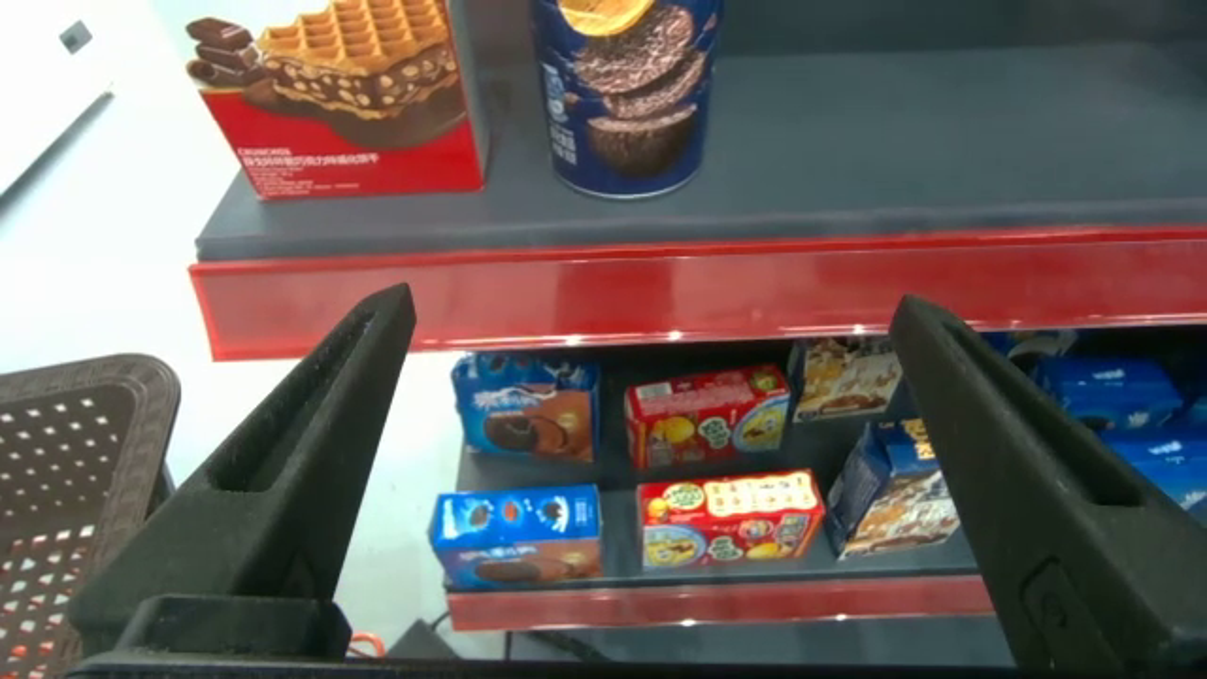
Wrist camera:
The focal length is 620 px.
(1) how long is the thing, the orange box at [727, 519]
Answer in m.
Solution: 0.136
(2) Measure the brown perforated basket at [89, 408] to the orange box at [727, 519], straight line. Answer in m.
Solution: 0.382
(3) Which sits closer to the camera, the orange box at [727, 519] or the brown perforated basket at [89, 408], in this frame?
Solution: brown perforated basket
